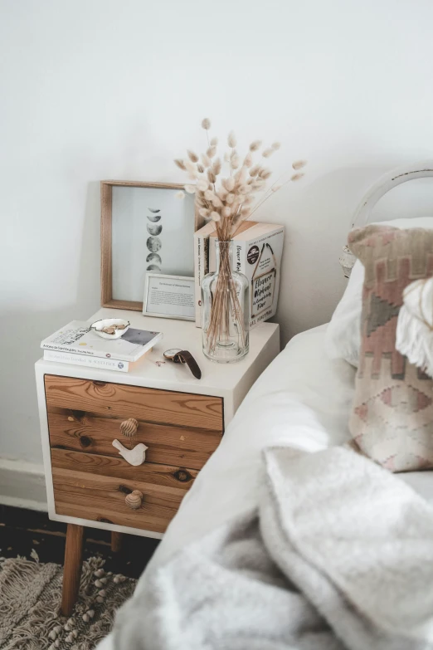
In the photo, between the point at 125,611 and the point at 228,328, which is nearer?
the point at 125,611

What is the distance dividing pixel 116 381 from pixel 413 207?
0.75 meters

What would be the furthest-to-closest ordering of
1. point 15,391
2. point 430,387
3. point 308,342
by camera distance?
point 15,391, point 308,342, point 430,387

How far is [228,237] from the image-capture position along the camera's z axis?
50.9 inches

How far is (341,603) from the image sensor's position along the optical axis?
2.05 ft

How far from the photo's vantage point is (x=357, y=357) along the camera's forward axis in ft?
3.60

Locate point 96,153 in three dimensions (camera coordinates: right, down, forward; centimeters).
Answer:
(-30, -43, 159)

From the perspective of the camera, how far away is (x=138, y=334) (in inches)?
55.1

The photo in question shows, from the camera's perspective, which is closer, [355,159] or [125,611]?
[125,611]

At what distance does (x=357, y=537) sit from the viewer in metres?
0.68

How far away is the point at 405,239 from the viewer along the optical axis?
94cm

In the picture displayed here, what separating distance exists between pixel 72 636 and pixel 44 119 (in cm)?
123

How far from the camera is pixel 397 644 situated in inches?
22.5

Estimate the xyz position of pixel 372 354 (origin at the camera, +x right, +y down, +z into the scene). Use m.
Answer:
(0.23, 0.04, 0.93)

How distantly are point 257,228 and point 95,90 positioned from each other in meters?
0.52

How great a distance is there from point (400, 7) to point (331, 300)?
2.11ft

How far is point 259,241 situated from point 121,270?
1.35 ft

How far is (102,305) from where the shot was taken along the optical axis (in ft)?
5.40

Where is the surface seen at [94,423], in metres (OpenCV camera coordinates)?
(-0.26, 0.21, 1.35)

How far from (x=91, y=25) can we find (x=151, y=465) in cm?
102

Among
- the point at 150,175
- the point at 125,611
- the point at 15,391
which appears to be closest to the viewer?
the point at 125,611

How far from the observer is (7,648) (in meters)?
1.41
